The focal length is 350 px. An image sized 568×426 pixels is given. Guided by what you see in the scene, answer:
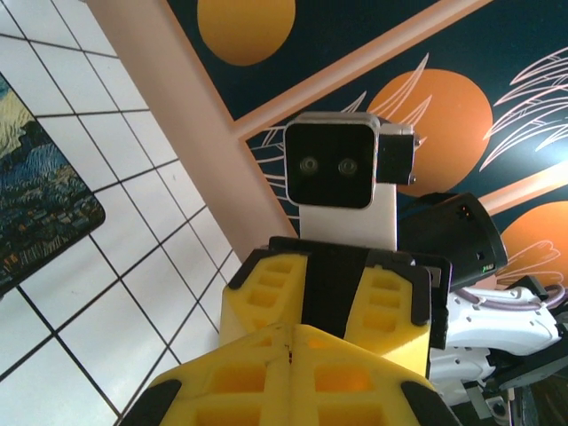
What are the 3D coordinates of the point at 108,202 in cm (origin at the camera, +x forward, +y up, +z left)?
(43.4, 1.5, 21.6)

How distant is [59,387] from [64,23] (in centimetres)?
49.8

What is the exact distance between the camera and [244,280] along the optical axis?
0.138m

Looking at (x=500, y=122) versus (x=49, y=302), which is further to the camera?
(x=500, y=122)

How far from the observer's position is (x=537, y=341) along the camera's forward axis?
363 millimetres

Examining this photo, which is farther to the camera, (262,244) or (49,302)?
(262,244)

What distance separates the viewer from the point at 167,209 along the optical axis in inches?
21.45

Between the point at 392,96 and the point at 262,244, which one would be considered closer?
the point at 392,96

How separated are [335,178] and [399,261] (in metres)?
0.047

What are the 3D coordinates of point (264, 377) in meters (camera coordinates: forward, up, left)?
(0.070, -0.032, 0.004)

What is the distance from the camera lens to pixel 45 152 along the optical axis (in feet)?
0.883

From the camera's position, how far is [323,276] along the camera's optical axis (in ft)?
0.558

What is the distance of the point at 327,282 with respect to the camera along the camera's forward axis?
0.169 meters

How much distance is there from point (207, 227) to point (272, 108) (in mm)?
257

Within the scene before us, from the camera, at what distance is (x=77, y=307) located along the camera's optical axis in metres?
0.334

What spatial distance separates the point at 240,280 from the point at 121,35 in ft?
2.236

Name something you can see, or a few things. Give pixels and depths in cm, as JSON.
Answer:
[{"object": "box", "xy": [35, 186], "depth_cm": 24.9}]

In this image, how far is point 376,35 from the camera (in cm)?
60.7
